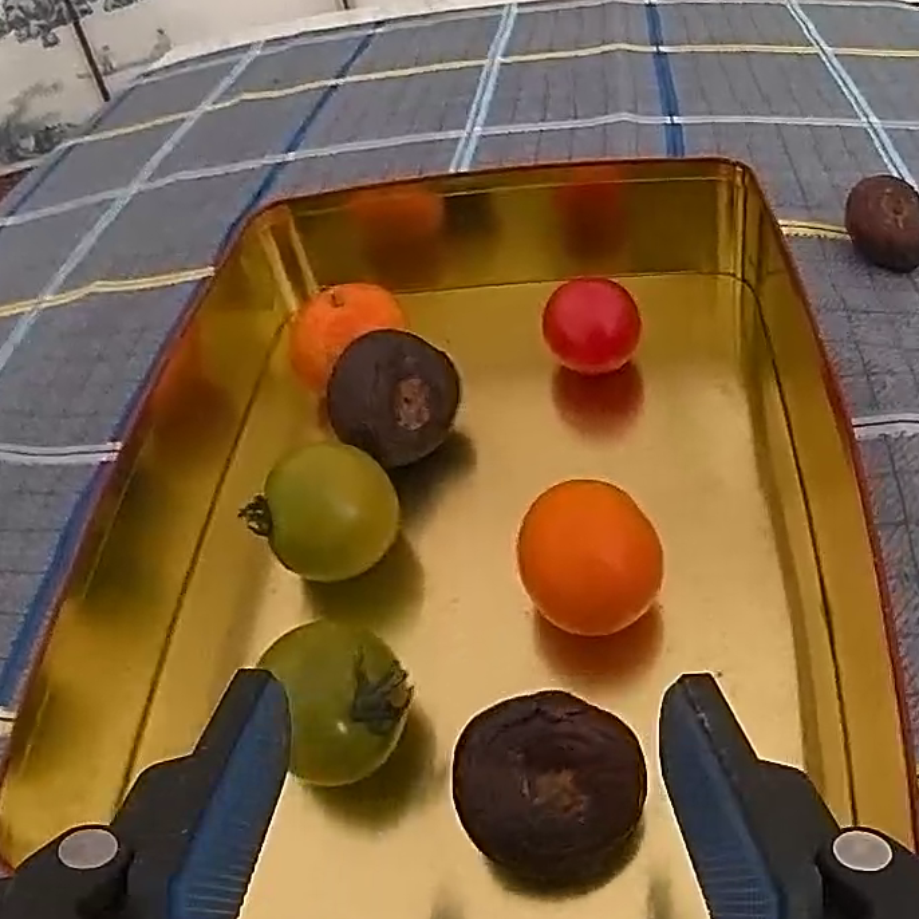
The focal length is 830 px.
The width across the red tomato seen at [588, 318] works out to 1.2 inches.
